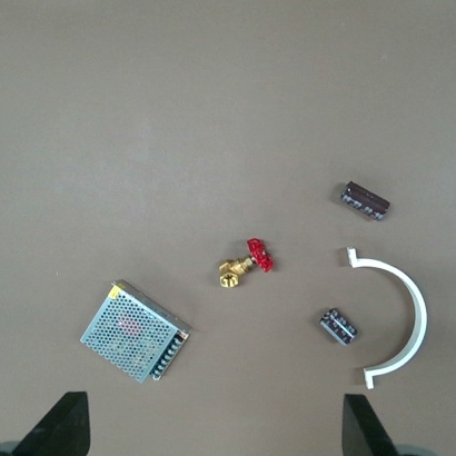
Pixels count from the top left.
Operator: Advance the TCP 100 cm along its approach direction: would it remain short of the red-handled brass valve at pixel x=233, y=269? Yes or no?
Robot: No.
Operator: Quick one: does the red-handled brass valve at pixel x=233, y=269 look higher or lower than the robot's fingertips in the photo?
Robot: Higher.
